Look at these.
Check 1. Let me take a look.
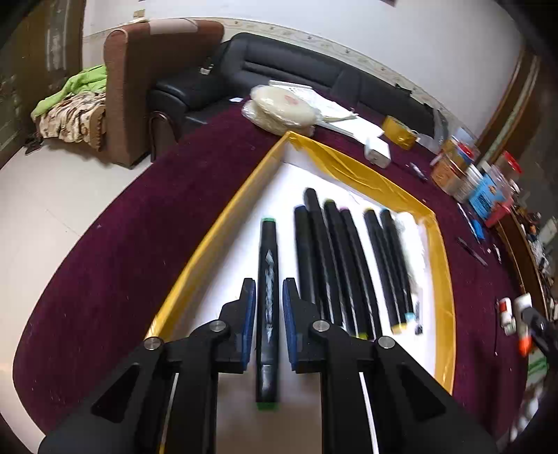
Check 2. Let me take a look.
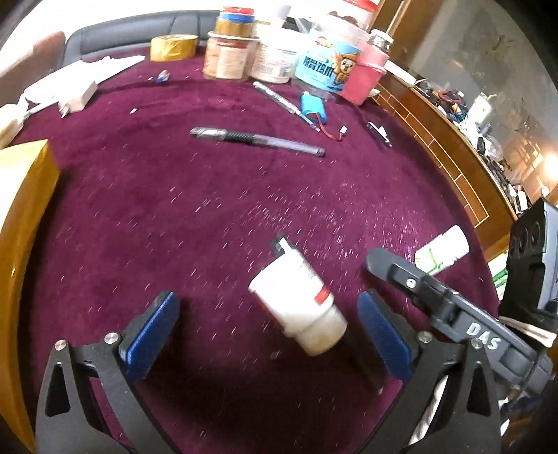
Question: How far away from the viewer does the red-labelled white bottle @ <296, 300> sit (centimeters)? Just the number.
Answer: 10.6

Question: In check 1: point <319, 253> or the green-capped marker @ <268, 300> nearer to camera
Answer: green-capped marker @ <268, 300>

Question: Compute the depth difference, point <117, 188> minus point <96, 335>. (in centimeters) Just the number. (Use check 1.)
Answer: 94.7

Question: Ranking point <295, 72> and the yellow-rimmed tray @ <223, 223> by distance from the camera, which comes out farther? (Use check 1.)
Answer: point <295, 72>

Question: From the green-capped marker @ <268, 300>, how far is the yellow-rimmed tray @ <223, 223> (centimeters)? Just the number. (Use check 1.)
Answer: 5.9

